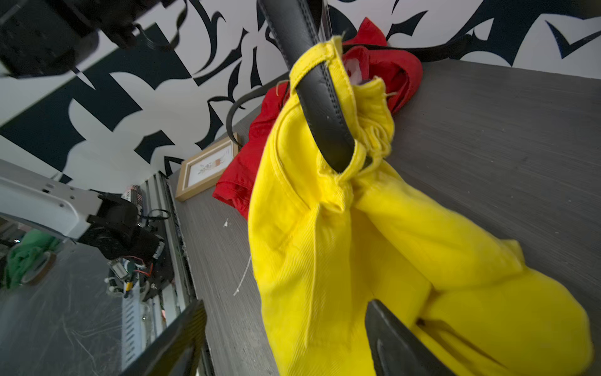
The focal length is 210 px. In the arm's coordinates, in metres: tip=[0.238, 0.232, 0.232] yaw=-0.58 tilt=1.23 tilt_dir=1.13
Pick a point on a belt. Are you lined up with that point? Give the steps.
Belt: pixel (322, 107)
Going straight down, the gripper lands at: (359, 362)
Offset right in the picture ≈ 0.032 m, ignoring height (the point only appears left of the landing spot because of the viewpoint)
Offset up in the picture ≈ 0.105 m
Picture right, in the arm's axes = (cos(yaw), sin(yaw)) = (cos(-0.58), sin(-0.58)) = (0.836, -0.548)
Picture up, in the arm's axes = (-sin(yaw), cos(yaw)) = (0.548, 0.836)
Move = offset right × picture right + offset up × picture up = 0.032 × (0.836, -0.548) + 0.105 × (0.548, 0.836) = (0.084, 0.070) m
Goal = tip + move = (0.238, 0.232) + (0.084, 0.070) = (0.322, 0.302) m
Distance to move = √(0.084² + 0.070²) = 0.109 m
Lined up (within 0.02 m)? 0.109 ≥ 0.02, so no
